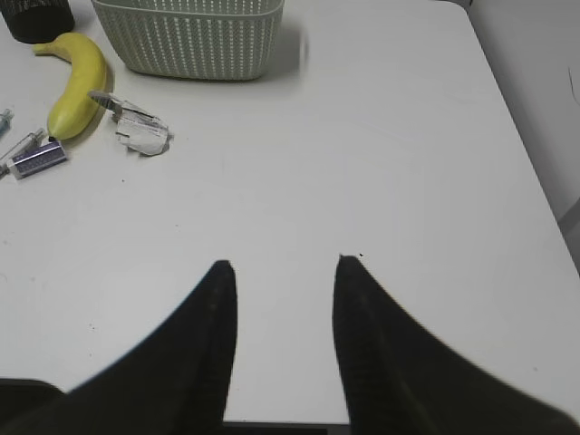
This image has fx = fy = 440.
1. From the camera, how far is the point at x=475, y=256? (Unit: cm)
38.6
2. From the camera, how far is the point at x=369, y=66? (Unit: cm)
54.7
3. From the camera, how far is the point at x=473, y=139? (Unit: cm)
47.6
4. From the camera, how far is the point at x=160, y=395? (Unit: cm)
6.2
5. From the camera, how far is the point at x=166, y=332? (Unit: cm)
8.2
